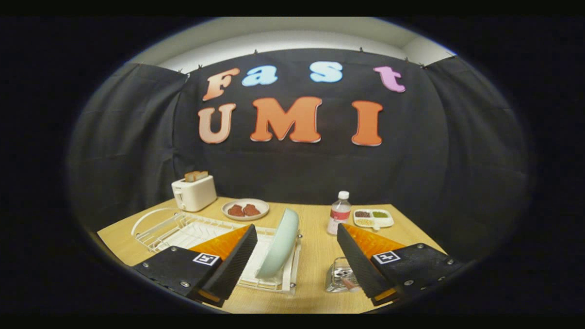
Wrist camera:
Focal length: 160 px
**how much deeper in the frame is the point at [294, 159] than the counter located at [312, 252]
Report lengths in cm. Number only.**
40.0

**Tell me the distance from the camera to the white toaster located at [194, 191]. Report lengths in cm. Number only.**
55.3

**the point at [302, 261] further than 18 cm from cam**
yes

